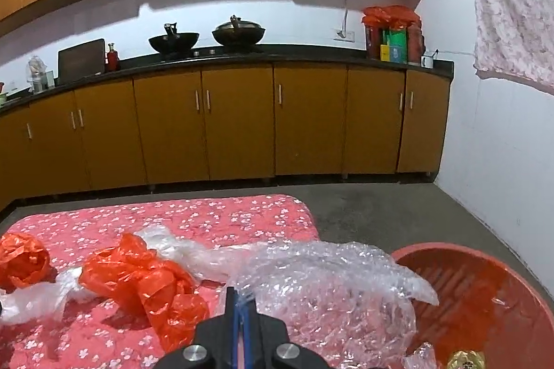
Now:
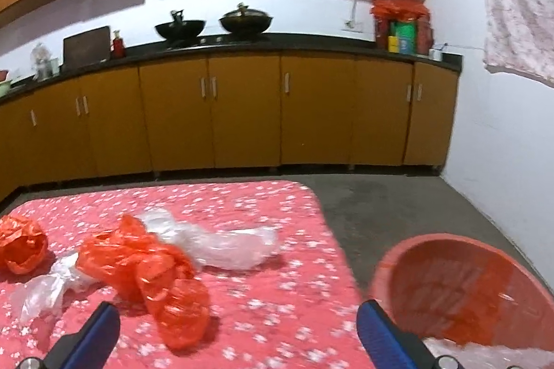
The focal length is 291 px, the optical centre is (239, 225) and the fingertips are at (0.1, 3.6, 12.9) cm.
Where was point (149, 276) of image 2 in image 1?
[150, 291]
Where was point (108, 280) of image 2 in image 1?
[110, 296]
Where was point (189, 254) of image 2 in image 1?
[188, 269]
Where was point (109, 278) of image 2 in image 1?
[112, 294]
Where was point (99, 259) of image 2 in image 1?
[102, 275]
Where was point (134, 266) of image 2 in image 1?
[136, 282]
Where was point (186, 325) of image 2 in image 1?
[186, 338]
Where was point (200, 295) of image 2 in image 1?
[199, 309]
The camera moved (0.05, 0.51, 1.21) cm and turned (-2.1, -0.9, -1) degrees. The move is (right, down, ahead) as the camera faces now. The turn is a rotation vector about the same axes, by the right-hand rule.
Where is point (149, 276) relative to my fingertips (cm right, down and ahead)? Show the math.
Match in image 1: (150, 291)
Lens distortion: small
Without the rotation = (150, 291) rotated by (2.1, 0.9, 1) degrees = (155, 278)
Shift in x = 155 - 149 = 6 px, too small to triangulate
Estimated depth ≈ 20.5 cm
Right of the camera ≈ -6.6 cm
Down from the camera ≈ 3.8 cm
Offset = (right, down, depth) - fingertips = (-6.6, 3.8, 20.5) - (0.1, 3.6, 12.9) = (-6.7, 0.2, 7.6) cm
If I closed now, would that point be between the fingertips? no
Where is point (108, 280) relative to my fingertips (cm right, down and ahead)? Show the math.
Match in image 1: (110, 296)
Lens distortion: too large to triangulate
Estimated depth ≈ 22.5 cm
Right of the camera ≈ -11.1 cm
Down from the camera ≈ 4.7 cm
Offset = (right, down, depth) - fingertips = (-11.1, 4.7, 22.5) - (0.1, 3.6, 12.9) = (-11.2, 1.1, 9.6) cm
If I closed now, would that point be between the fingertips? no
